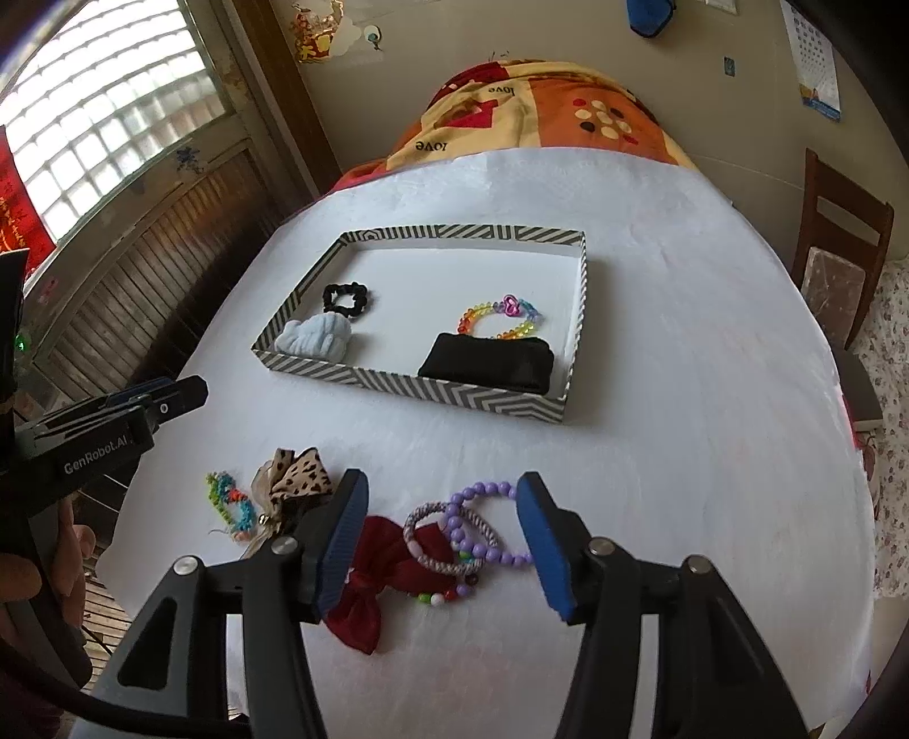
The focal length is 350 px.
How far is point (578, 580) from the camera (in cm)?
6.6
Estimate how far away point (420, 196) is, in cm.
46.8
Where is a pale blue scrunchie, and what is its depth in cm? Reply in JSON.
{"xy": [323, 337], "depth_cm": 33.1}
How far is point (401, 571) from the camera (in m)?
0.204
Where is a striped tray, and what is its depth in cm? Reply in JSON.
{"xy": [421, 388], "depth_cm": 28.4}
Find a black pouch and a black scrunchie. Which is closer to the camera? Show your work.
Black pouch: at (518, 365), depth ~ 26.5 cm
Black scrunchie: at (355, 288), depth ~ 39.6 cm
Comparison: 26.5 < 39.6
Closer to the camera: black pouch
